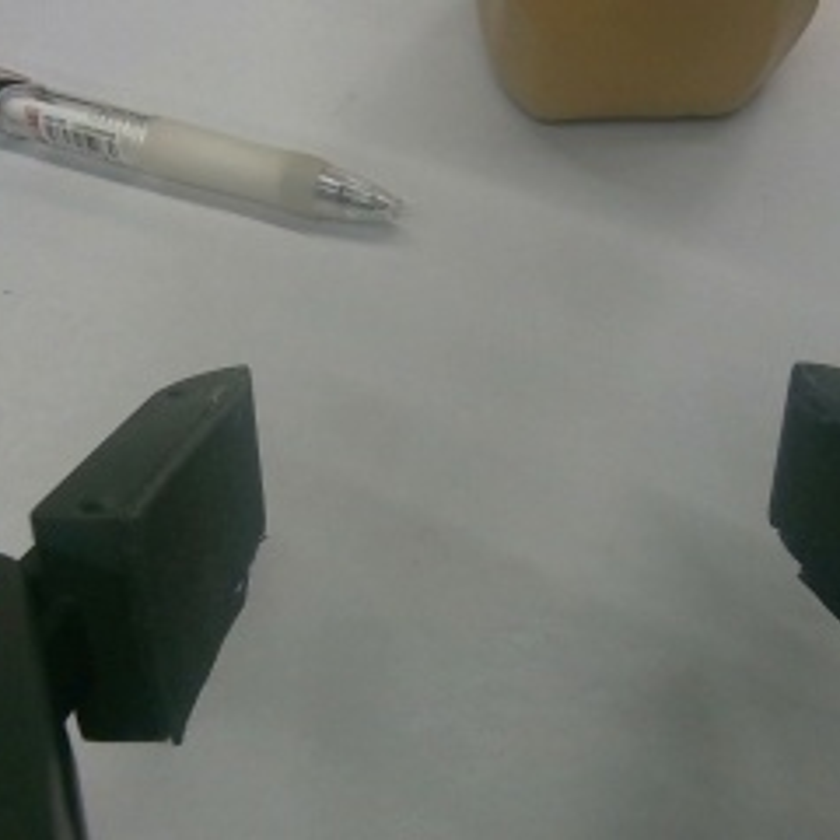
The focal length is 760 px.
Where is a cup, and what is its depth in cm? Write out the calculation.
Location: (642, 54)
Edge pixels: (491, 61), (782, 61)
Span in the image = 782 - 491 = 291 px
True span: about 5.8 cm
Depth = focal length * true span / span in the image = 760 * 5.8 / 291 = 15.1 cm
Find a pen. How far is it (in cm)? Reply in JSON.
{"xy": [99, 124], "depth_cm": 15.5}
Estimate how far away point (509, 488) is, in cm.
12.4
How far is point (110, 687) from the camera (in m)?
0.068
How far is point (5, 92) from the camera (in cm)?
15.9
